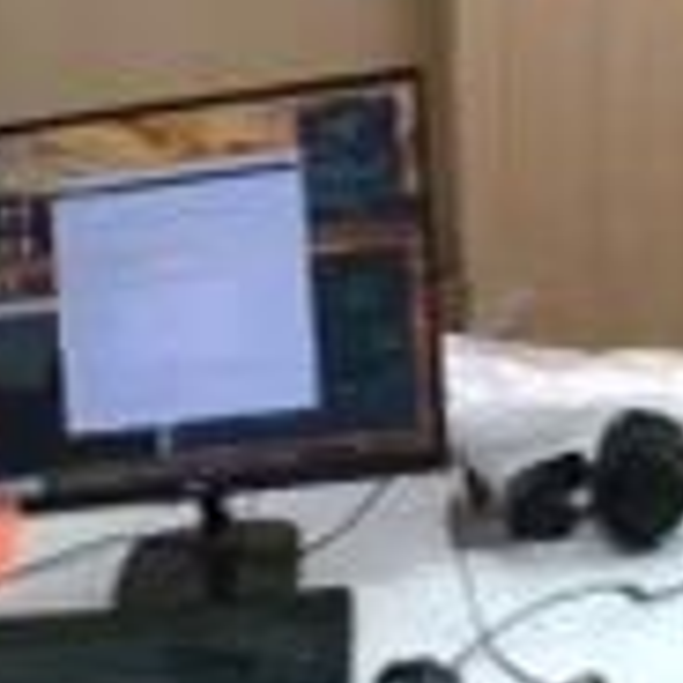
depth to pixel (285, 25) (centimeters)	262.1
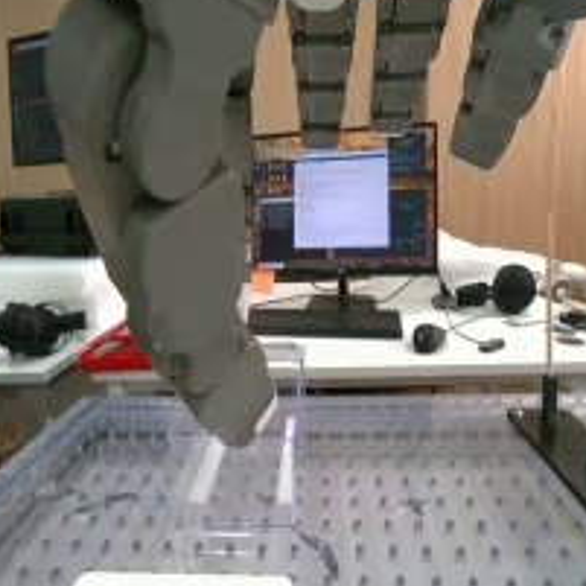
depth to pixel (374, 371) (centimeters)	78.4
